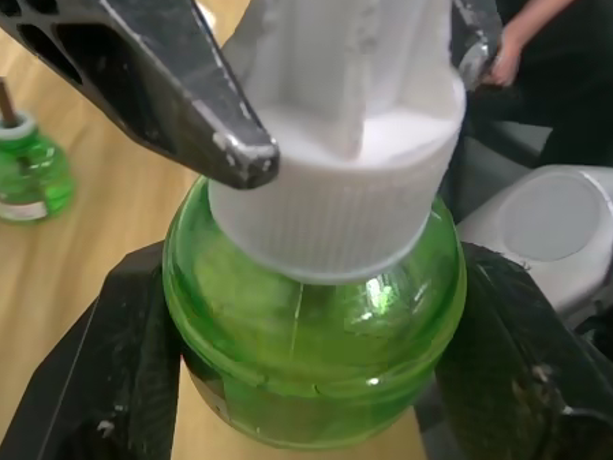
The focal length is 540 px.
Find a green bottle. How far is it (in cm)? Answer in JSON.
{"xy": [309, 366], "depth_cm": 6.4}
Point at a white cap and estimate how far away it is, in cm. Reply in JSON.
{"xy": [382, 130], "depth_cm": 5.3}
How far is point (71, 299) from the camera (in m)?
0.241
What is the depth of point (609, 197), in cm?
28.0
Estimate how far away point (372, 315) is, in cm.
6.4
